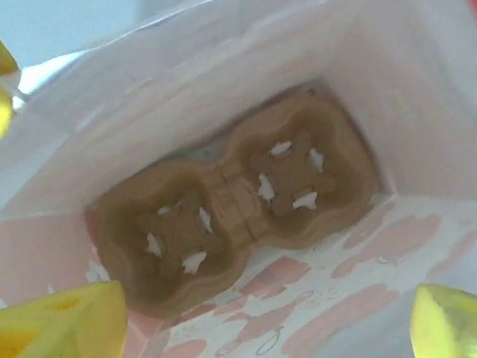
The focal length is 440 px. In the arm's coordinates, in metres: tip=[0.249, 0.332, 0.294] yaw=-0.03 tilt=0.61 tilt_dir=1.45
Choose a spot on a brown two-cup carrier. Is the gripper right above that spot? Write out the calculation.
Brown two-cup carrier: pixel (234, 203)
Going straight down, the gripper lands at: (249, 234)
Offset right in the picture: about -0.012 m
Offset up in the picture: about 0.024 m
Picture right, in the arm's axes = (cos(yaw), sin(yaw)) = (cos(-0.03), sin(-0.03)) = (1.000, -0.030)
Picture up, in the arm's axes = (-sin(yaw), cos(yaw)) = (0.030, 1.000)
Move = offset right * picture right + offset up * picture up = -0.012 * (1.000, -0.030) + 0.024 * (0.030, 1.000) = (-0.011, 0.024) m
Goal = tip + move = (0.249, 0.332) + (-0.011, 0.024) = (0.238, 0.356) m
Distance to move = sqrt((-0.011)^2 + 0.024^2) = 0.026 m
Lined up (within 0.02 m)? 0.026 >= 0.02, so no
